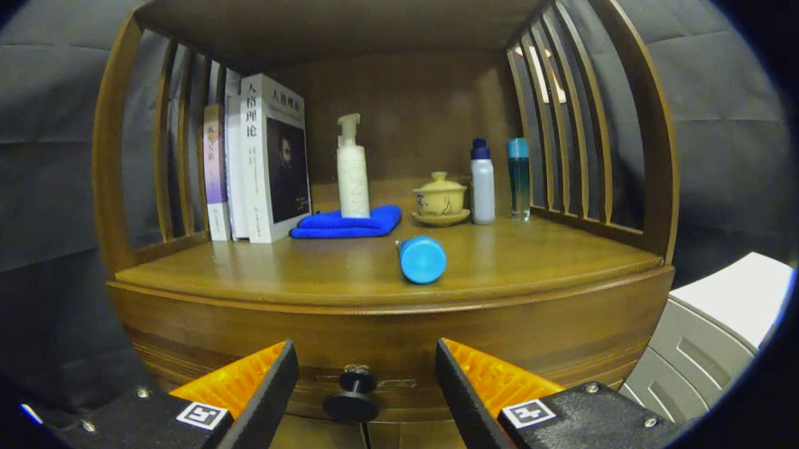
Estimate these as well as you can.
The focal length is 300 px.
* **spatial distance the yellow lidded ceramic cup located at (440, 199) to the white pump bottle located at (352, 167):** 5.5 inches
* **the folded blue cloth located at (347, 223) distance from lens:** 15.4 inches
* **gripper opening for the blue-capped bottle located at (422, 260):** 1.3 inches
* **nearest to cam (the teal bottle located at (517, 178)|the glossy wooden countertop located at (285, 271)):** the glossy wooden countertop
